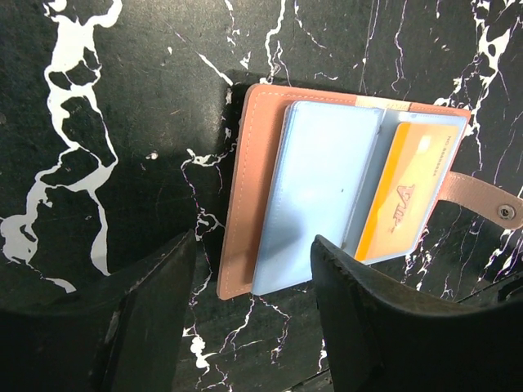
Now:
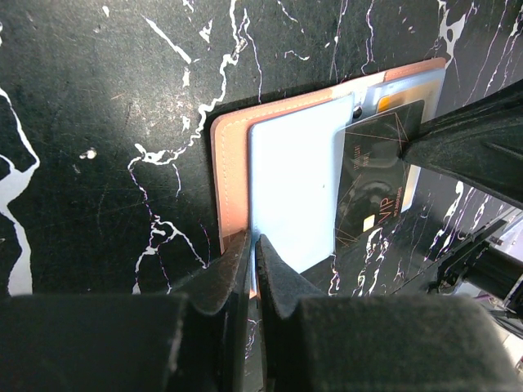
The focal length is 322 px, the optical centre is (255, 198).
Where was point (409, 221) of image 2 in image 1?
[456, 236]
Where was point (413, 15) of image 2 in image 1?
[446, 35]
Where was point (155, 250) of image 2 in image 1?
[200, 237]
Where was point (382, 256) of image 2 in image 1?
[424, 270]
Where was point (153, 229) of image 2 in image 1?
[198, 219]
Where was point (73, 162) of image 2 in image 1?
[141, 162]
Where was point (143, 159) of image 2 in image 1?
[193, 161]
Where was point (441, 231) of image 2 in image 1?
[498, 251]
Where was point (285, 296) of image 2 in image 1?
on the gripper
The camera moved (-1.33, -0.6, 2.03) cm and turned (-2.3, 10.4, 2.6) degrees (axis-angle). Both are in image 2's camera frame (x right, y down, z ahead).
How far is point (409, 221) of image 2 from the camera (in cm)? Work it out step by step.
Match in image 1: (456, 236)
Lens distortion: small
Corrected for the turn = (456, 236) rotated by (2.3, -10.4, -2.6) degrees = (383, 213)
Disparity in x = 383 - 409 = -26 px
Pixels from centre = 383 - 255 = 128 px
Depth = (focal length × move right - pixels from centre × move ahead) / disparity = (322 × (-1.33) - 128 × 2.03) / (-26) = (-428.26 - 259.84) / (-26) = -688.1 / (-26) = 26.5 cm
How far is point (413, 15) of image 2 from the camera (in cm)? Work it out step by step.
Match in image 1: (446, 35)
Lens distortion: small
Corrected for the turn = (446, 35) rotated by (2.3, -10.4, -2.6) degrees = (370, 26)
Disparity in x = 370 - 413 = -43 px
Pixels from centre = 370 - 255 = 115 px
Depth = (focal length × move right - pixels from centre × move ahead) / disparity = (322 × (-1.33) - 115 × 2.03) / (-43) = (-428.26 - 233.45) / (-43) = -661.71 / (-43) = 15.4 cm
